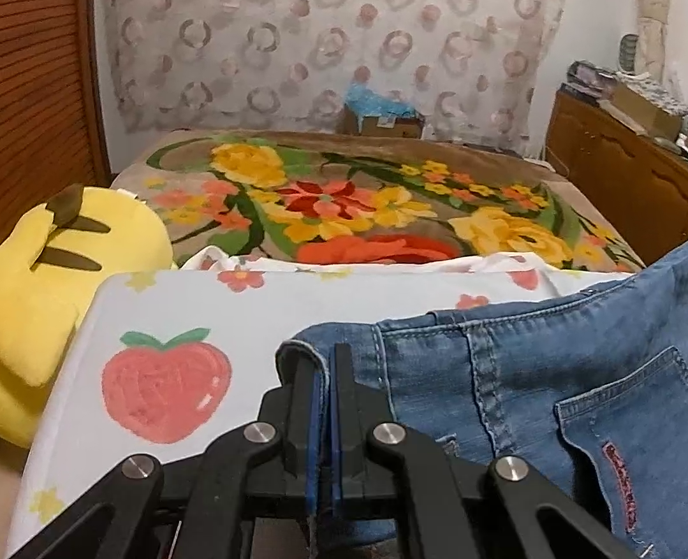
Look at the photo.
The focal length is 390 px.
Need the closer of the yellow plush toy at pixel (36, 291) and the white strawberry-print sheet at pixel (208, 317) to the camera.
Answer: In the depth comparison of the yellow plush toy at pixel (36, 291) and the white strawberry-print sheet at pixel (208, 317), the closer one is the white strawberry-print sheet.
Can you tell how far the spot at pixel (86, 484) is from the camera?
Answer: Seen from the camera, the spot at pixel (86, 484) lies at a depth of 141 mm.
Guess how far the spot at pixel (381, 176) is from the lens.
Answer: The spot at pixel (381, 176) has a depth from the camera of 1014 mm.
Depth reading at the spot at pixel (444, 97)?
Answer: The camera is separated from the spot at pixel (444, 97) by 1693 mm.
